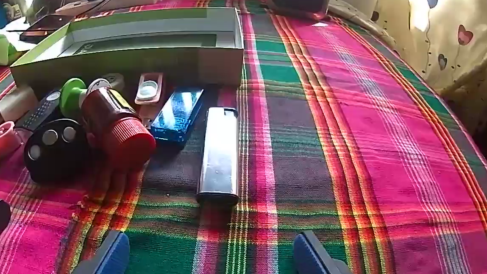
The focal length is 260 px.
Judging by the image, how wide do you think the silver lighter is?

2.0 centimeters

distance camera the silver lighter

13.7 centimeters

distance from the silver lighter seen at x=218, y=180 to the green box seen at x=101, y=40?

30.1 centimeters

